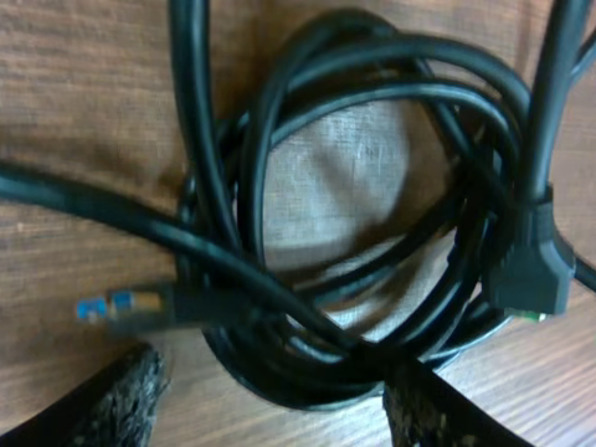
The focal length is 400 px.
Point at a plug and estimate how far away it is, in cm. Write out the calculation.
Position in the image: (528, 277)
Edges: (498, 242), (574, 261)
Size in the image = sqrt((574 - 498)^2 + (261 - 242)^2) = 78 px
Real size: about 1.9 cm
Distance = focal length * real size / size in the image = 400 * 1.9 / 78 = 9.7 cm
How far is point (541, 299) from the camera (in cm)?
10.1
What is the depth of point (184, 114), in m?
0.074
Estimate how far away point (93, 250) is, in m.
0.089
